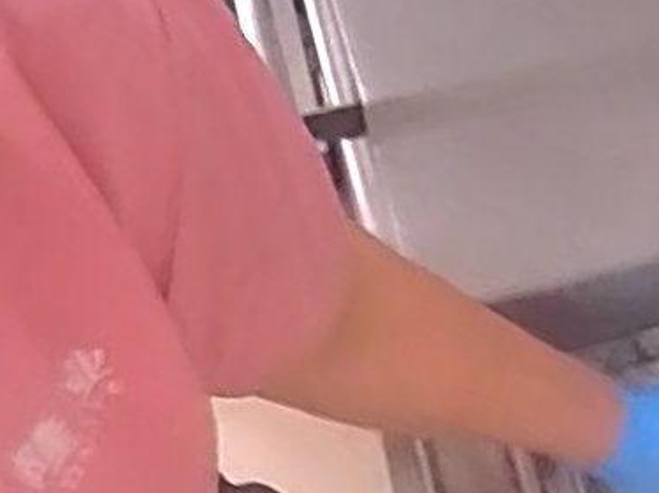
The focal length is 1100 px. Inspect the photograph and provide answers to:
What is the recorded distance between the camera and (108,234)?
288 millimetres

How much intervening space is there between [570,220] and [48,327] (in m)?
0.453

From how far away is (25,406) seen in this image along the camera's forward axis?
0.296 metres

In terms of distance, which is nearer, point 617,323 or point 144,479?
point 144,479

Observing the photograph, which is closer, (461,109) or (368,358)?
(368,358)

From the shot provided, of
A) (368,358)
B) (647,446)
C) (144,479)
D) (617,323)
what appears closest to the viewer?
(144,479)

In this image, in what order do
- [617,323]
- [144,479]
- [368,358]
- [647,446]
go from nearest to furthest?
[144,479]
[368,358]
[647,446]
[617,323]

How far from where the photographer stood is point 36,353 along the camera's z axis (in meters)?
0.292

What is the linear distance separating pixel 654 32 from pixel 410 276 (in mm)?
321

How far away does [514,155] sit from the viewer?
698 millimetres

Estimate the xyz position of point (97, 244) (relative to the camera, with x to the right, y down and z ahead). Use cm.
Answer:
(-5.8, -0.1, 28.8)

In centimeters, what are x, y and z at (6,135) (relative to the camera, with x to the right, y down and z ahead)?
(-7.2, -2.5, 25.5)

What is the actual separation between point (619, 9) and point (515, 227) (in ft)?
0.645

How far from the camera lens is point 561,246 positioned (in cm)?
68.3

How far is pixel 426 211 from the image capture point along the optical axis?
710mm

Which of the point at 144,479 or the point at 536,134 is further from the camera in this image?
the point at 536,134

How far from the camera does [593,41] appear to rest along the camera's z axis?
2.475 ft

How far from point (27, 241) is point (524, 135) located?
0.475 m

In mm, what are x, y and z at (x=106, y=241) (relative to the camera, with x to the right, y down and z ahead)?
(-56, -2, 289)

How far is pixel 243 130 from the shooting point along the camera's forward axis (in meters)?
0.354

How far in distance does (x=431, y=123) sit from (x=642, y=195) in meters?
0.143

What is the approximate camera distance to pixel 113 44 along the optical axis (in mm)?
280

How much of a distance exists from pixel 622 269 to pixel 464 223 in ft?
0.339
